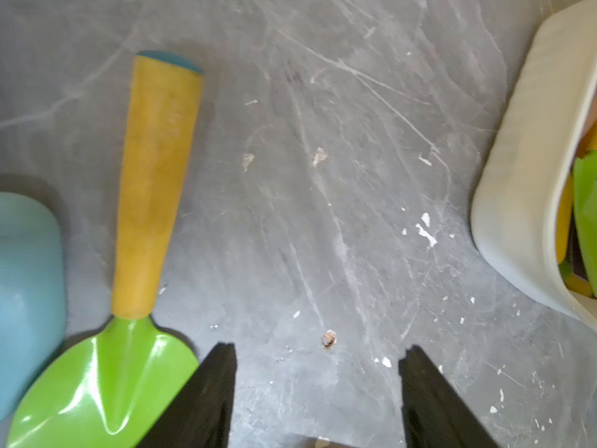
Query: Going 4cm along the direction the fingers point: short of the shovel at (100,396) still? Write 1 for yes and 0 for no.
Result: 0
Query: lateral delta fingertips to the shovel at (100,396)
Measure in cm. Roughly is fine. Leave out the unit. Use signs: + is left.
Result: 9
